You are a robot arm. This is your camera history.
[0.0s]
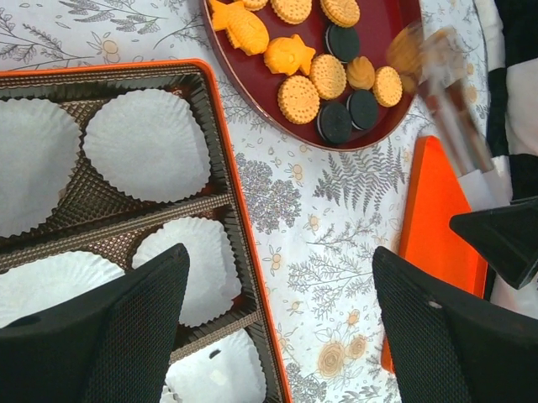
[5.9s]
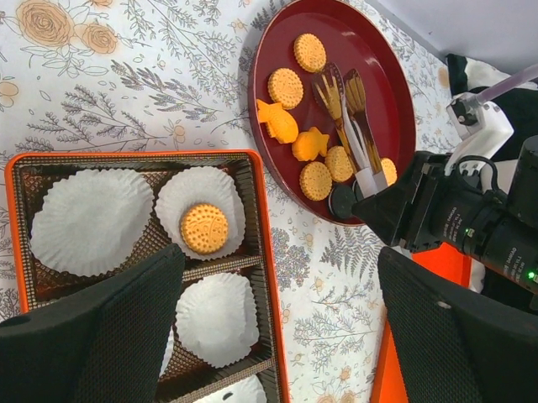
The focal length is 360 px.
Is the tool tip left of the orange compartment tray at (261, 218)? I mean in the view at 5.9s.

Nope

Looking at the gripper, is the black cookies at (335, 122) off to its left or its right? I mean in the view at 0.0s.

right

